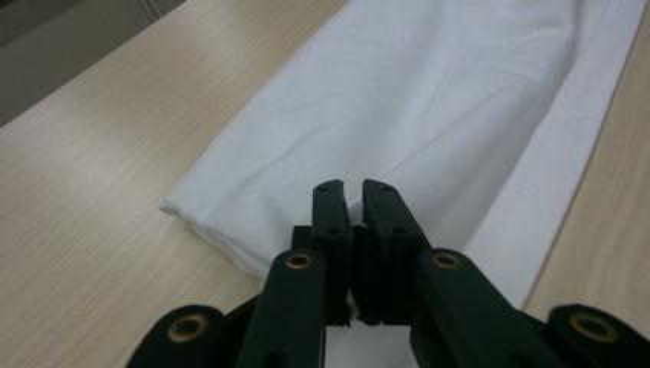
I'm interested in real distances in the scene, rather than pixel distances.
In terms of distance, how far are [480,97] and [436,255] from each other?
0.14m

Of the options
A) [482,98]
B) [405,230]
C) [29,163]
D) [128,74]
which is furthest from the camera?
[128,74]

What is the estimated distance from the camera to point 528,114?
175 mm

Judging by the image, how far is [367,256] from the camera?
8.5cm

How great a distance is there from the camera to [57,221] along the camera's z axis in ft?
0.76

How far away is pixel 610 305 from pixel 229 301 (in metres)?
0.16

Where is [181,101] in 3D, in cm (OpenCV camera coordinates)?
(-12.3, -7.1, 28.9)

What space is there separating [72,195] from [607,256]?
0.32 metres

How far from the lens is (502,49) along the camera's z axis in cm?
20.7

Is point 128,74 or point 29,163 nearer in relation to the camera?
point 29,163

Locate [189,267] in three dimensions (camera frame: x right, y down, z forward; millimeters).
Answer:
(-71, 44, 175)

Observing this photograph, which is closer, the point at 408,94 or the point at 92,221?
the point at 408,94

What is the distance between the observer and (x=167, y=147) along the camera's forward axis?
250 mm

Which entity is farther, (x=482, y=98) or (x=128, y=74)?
(x=128, y=74)

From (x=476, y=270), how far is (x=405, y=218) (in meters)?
0.02

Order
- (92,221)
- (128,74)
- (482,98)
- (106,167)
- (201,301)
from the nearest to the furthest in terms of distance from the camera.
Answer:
(201,301)
(482,98)
(92,221)
(106,167)
(128,74)

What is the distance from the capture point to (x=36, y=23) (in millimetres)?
1179

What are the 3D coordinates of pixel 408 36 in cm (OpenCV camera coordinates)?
(5.7, -9.8, 21.9)

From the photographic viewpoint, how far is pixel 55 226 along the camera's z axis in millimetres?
229

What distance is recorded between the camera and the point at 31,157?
0.997 ft

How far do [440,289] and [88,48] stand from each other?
5.478 ft

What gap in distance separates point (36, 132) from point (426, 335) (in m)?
0.42

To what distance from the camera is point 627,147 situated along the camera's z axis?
0.16m
